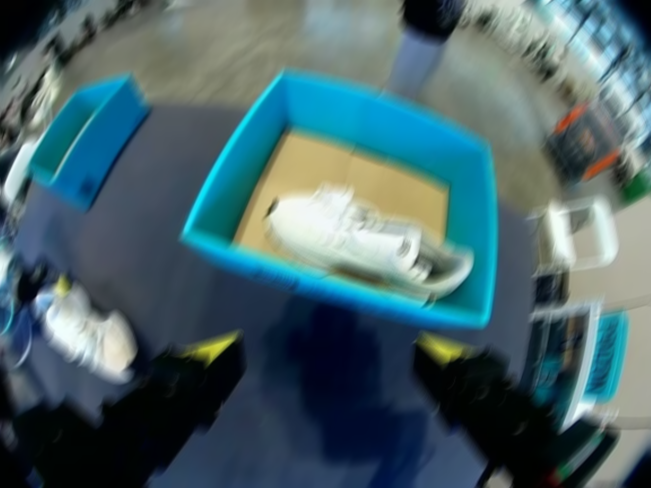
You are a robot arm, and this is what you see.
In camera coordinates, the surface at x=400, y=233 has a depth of 29.3 cm.
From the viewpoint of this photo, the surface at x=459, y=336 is 36.0 cm away.
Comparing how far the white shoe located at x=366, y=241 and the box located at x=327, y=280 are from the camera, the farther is the white shoe.
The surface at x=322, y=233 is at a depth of 30.0 cm.
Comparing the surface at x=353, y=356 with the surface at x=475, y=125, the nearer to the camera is the surface at x=353, y=356.
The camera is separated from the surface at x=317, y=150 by 42.5 cm.
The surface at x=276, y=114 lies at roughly 35.8 cm from the camera.
